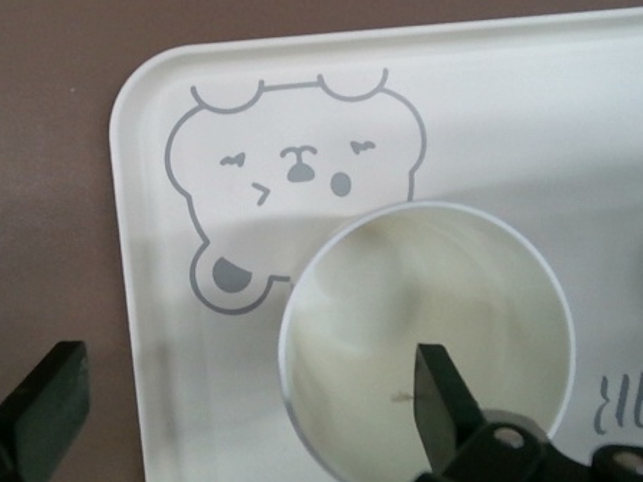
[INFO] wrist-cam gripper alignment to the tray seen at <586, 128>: right 13.4 cm, then up 7.1 cm
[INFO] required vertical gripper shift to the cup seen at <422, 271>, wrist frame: up 1.4 cm
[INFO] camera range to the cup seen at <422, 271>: 22.2 cm
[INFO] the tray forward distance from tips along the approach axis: 7.1 cm
